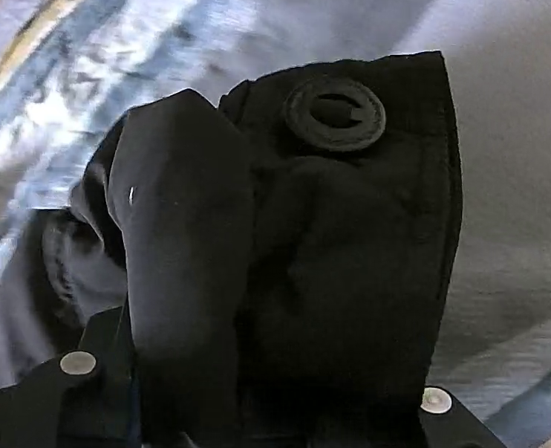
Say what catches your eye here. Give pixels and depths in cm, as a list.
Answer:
- sleeve cuff [338,186]: 8.7 cm

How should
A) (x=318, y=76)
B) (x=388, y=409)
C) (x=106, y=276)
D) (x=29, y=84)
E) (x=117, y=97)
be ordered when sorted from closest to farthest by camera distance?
(x=388, y=409) → (x=318, y=76) → (x=106, y=276) → (x=117, y=97) → (x=29, y=84)

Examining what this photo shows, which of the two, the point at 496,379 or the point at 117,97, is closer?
the point at 496,379

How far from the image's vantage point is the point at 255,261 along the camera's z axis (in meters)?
0.08

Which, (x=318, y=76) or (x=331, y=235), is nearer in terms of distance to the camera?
(x=331, y=235)

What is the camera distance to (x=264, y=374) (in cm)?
7.8

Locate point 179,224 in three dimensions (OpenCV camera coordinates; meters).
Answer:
(-0.017, 0.000, 0.078)

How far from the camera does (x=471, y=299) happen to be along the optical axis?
0.529ft

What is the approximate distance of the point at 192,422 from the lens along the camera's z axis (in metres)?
0.07

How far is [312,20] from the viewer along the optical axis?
299 mm

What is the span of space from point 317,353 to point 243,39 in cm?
31.2

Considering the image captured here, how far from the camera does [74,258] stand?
0.14 metres

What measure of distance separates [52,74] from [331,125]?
0.71 metres

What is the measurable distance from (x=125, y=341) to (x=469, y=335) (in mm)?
124

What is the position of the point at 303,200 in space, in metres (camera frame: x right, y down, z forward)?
(0.005, -0.004, 0.086)

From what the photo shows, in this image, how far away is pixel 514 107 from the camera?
18.5 cm

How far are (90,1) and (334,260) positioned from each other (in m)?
0.93

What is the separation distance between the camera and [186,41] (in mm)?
400
